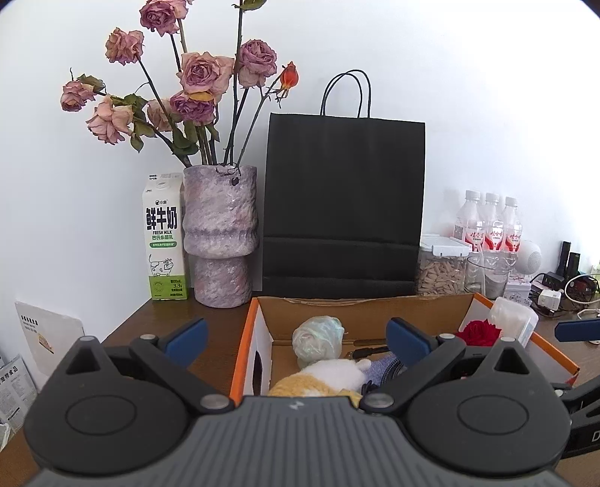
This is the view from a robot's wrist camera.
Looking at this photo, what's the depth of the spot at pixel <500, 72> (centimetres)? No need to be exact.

44 cm

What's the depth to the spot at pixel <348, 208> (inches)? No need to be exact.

17 in

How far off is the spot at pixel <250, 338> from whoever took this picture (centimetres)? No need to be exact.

26 cm

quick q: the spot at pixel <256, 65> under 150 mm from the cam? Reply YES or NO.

NO

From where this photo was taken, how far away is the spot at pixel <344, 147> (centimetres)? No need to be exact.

41 cm

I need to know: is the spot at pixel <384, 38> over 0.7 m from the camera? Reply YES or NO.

NO

